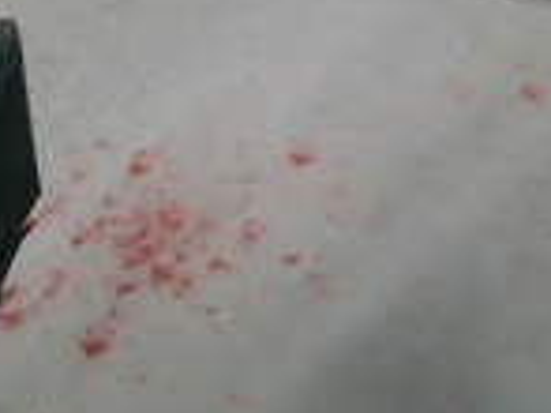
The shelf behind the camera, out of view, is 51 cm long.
(1) Any idea how far the spot at [305, 170] is from pixel [342, 129] (cm)? Round it. Leave out the unit.
Solution: 1
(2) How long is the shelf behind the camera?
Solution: 51 cm
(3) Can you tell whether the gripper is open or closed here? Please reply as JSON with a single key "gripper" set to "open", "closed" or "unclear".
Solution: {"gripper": "unclear"}
(4) From this vantage point, how far off is the spot at [305, 170] (cm)? Round it. Leave out the unit.
Solution: 16
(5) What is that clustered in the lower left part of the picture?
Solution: Red smudges or spots
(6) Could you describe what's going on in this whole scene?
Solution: A pale, whitish-grey surface fills most of the view, with red smudges gathered mainly toward the lower left and a few fainter ones at the upper right. Part of a dark object shows at the left edge, and the picture is rather blurry.
(7) Can you tell how far pixel [466, 91] is from the camera (cm)? Round it. Leave out the unit.
Solution: 16
